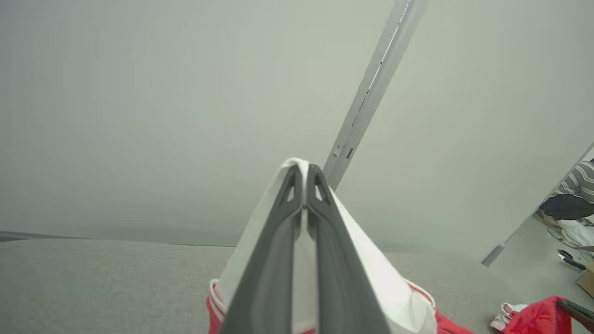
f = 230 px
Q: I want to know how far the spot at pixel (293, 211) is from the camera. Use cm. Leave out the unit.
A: 7.7
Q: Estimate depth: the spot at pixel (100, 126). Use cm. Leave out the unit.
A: 48.5
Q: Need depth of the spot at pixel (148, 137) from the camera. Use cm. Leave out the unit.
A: 51.9
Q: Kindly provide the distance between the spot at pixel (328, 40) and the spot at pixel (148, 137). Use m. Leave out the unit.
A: 0.470
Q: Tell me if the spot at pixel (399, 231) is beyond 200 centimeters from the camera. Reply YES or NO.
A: NO.
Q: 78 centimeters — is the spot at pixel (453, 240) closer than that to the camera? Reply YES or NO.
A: NO.
